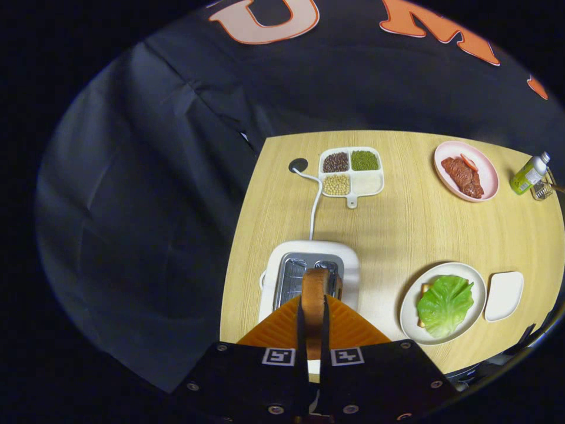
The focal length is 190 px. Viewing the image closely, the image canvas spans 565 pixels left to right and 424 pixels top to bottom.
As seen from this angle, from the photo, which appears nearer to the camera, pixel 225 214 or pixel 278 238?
pixel 278 238

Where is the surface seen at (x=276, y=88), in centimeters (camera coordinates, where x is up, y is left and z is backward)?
(54.9, 4.9, -60.8)

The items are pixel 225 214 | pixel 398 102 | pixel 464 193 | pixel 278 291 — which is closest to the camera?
pixel 278 291

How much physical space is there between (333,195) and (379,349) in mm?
414

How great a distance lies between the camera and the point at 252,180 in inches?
23.63

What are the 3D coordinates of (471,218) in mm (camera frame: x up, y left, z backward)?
(-12, -439, -291)

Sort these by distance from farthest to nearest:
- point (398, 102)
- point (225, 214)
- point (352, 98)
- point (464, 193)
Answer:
point (225, 214), point (352, 98), point (398, 102), point (464, 193)

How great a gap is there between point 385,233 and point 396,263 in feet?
0.263

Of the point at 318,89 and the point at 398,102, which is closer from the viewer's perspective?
the point at 398,102

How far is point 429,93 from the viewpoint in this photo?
355 mm

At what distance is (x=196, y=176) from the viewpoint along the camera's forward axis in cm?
81.5

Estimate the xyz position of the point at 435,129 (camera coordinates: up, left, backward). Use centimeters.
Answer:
(35.8, -52.6, -46.9)

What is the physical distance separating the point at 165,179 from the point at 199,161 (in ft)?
0.583

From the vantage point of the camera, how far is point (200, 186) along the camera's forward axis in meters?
0.854

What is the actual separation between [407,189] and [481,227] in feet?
0.746

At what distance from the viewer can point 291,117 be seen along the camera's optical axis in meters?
0.755

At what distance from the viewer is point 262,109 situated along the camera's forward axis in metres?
0.763

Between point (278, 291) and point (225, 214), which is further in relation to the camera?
point (225, 214)

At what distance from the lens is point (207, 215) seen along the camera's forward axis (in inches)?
37.25

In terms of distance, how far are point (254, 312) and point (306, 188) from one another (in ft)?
1.256

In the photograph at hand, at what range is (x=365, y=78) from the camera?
0.422m

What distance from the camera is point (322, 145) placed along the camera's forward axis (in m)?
0.562

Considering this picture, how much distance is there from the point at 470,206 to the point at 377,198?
255mm
